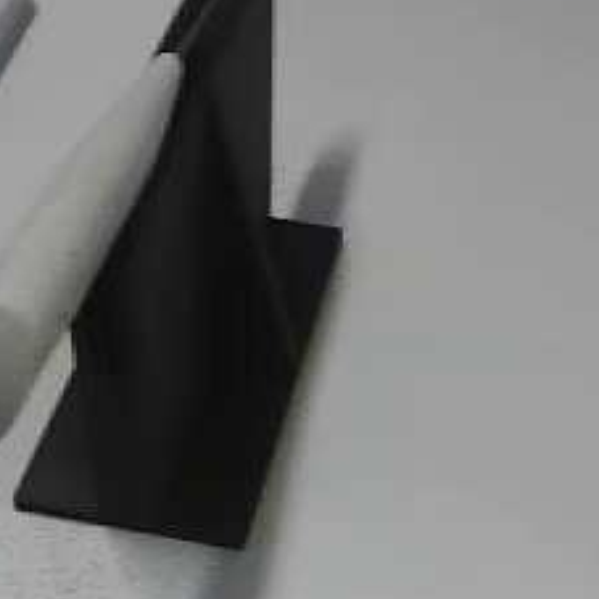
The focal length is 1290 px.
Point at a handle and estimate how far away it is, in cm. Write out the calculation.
Position in the image: (38, 288)
Opposite edges: (23, 221), (101, 266)
Size in the image = √((101 - 23)² + (266 - 221)²) = 90 px
Actual size ≈ 2.0 cm
Depth = focal length · actual size / size in the image = 1290 · 2.0 / 90 = 28.7 cm
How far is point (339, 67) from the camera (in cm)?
58.2
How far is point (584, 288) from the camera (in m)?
0.499
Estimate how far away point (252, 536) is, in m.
0.421
